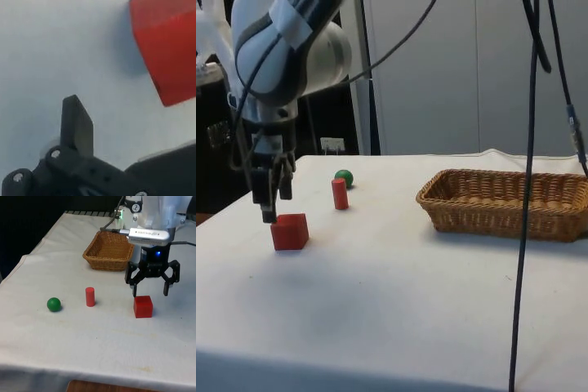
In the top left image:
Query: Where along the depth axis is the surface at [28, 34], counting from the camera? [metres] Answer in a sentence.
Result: The camera sees the surface at [28, 34] at a depth of 0.319 m.
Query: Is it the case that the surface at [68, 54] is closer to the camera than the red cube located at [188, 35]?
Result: no
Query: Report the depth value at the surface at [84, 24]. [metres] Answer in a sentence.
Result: Along the camera's viewing axis, the surface at [84, 24] is 0.315 m out.
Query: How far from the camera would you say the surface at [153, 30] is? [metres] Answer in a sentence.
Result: The surface at [153, 30] lies at roughly 0.263 m from the camera.
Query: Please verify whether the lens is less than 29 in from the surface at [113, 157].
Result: yes
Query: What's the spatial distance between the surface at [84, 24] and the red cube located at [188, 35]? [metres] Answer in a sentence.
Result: The 3D distance between the surface at [84, 24] and the red cube located at [188, 35] comes to 0.076 m.
